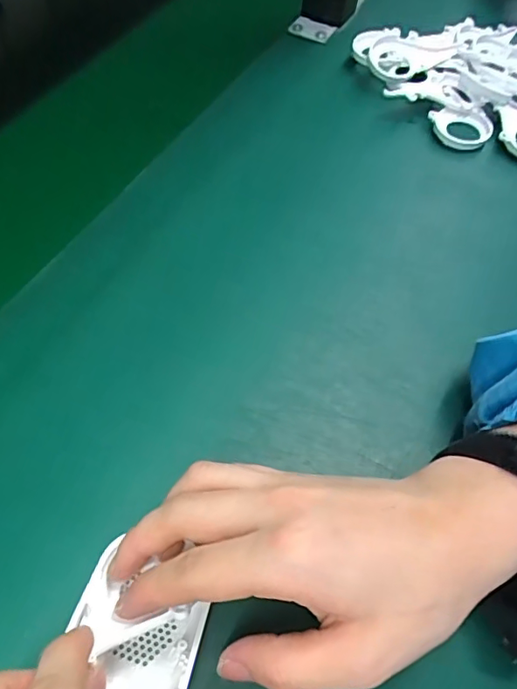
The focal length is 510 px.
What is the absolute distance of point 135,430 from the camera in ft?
0.907

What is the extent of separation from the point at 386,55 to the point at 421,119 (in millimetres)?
73

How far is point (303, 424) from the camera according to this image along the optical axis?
0.944ft

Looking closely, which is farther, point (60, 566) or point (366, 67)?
point (366, 67)

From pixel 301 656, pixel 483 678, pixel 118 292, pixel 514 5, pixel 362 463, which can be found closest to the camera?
pixel 301 656

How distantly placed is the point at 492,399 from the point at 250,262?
7.00 inches

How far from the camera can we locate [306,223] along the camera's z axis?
38.9cm

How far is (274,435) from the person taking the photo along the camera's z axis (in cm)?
28.0

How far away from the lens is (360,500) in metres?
0.201

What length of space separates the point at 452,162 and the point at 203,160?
19.8 cm

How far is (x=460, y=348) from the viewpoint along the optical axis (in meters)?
0.330

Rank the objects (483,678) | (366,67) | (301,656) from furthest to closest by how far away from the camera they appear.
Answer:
1. (366,67)
2. (483,678)
3. (301,656)

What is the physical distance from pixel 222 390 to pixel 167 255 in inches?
4.39

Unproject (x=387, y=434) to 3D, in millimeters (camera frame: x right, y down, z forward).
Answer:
(71, 51, 288)

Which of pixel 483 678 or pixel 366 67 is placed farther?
pixel 366 67

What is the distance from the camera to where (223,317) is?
33.4 centimetres

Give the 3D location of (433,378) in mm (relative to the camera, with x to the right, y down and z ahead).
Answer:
(104, 21, 315)

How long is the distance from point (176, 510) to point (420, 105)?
408mm

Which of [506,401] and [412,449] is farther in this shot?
[412,449]

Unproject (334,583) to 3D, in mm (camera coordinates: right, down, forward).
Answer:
(25, 81, 169)

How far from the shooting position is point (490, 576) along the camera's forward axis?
195 mm

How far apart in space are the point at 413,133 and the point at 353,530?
37.3cm

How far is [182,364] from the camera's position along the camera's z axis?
309mm
